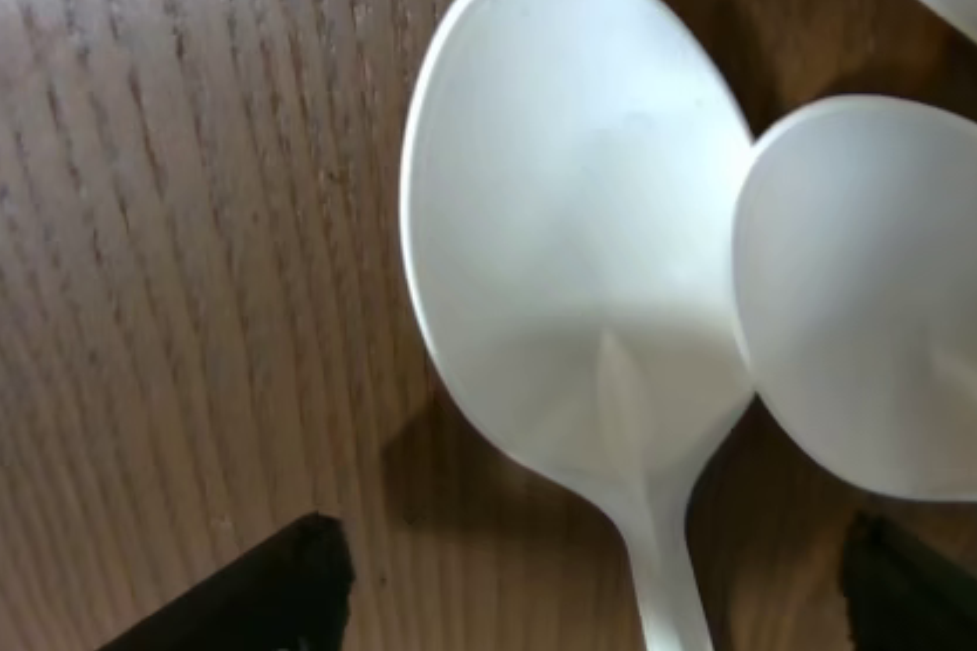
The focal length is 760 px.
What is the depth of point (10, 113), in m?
0.078
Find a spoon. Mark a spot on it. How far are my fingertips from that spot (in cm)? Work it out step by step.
Where the fingertips would meet: pixel (579, 558), depth ~ 9.5 cm
Spoon: pixel (577, 139), depth ~ 8.0 cm
Ahead = object depth - fingertip depth = 8.0 - 9.5 = -1.5 cm
Right of the fingertips ~ 0.0 cm
Down from the fingertips ~ -4.9 cm
Distance = sqrt(ahead**2 + right**2 + down**2) = sqrt((-1.5)**2 + 0.0**2 + (-4.9)**2) = 5.1 cm
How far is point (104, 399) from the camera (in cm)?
9.5
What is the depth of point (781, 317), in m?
0.092
